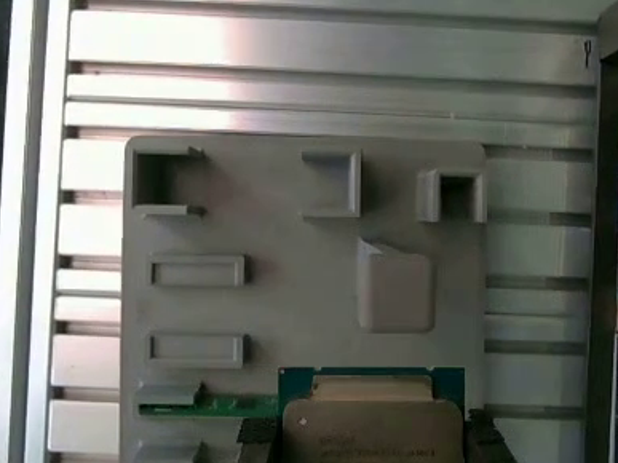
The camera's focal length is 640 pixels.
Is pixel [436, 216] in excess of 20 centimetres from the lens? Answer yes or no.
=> Yes
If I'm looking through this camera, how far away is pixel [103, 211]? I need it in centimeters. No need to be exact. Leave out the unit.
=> 39
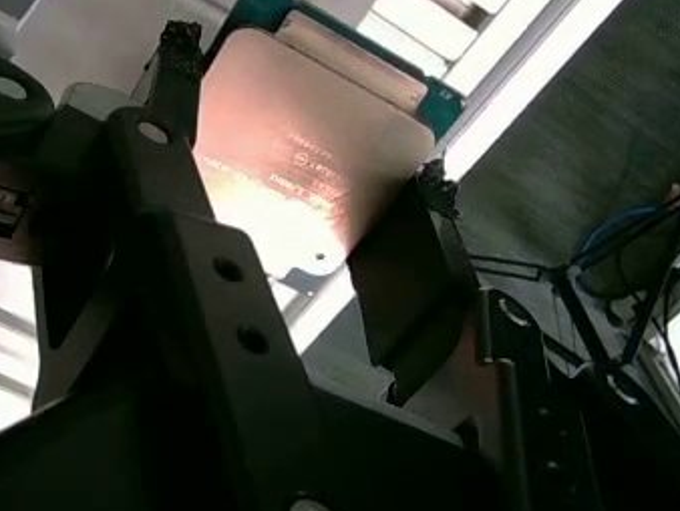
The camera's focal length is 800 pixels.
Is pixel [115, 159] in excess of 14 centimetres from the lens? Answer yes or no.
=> No
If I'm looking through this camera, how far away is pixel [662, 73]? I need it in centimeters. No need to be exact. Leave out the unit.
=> 127
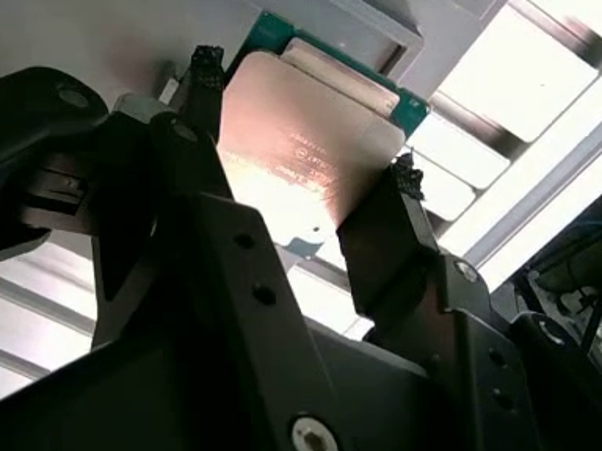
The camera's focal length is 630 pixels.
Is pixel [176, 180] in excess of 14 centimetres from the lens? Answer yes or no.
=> No
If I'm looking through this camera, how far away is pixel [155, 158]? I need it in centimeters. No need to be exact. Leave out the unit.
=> 10
